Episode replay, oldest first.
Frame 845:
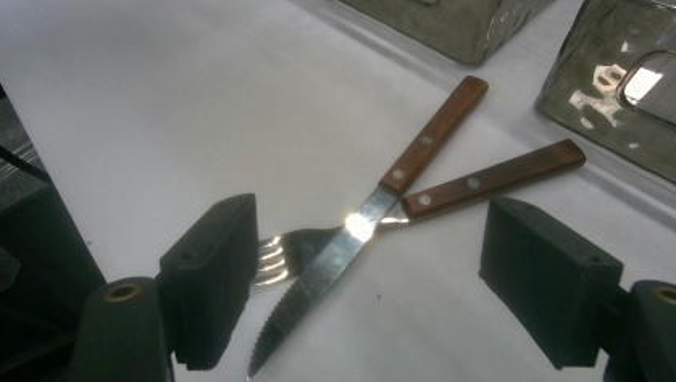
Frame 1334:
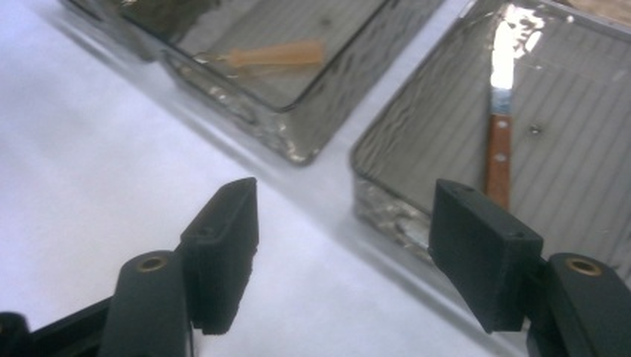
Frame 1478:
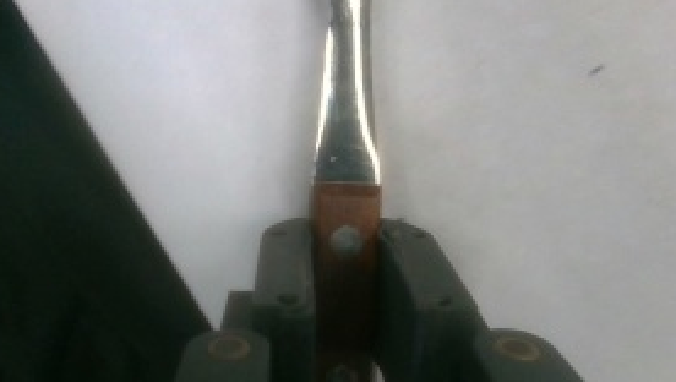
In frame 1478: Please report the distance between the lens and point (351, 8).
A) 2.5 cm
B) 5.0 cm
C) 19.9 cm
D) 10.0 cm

D

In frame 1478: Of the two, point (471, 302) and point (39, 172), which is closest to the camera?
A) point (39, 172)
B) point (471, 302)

B

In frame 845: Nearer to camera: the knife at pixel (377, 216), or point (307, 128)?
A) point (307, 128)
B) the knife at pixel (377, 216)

B

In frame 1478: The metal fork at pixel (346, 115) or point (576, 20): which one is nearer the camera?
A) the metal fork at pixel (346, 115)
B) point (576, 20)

A

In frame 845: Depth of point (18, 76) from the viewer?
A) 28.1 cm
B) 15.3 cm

A

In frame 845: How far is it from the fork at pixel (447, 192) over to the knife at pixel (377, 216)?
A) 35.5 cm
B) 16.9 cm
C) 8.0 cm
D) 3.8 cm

D

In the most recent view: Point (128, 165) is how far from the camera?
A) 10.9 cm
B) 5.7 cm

A

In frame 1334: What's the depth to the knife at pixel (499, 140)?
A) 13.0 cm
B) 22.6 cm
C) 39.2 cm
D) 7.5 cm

B

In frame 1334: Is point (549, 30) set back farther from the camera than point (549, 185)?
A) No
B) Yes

B

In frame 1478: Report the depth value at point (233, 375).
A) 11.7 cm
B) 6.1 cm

B

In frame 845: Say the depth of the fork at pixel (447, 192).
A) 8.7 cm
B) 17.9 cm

B

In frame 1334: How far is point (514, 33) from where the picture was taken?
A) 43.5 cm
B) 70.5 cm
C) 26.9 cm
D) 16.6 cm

C

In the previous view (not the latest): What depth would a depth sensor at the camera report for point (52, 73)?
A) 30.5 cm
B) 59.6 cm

A

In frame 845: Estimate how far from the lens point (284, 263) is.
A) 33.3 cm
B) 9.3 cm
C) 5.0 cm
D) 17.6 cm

D

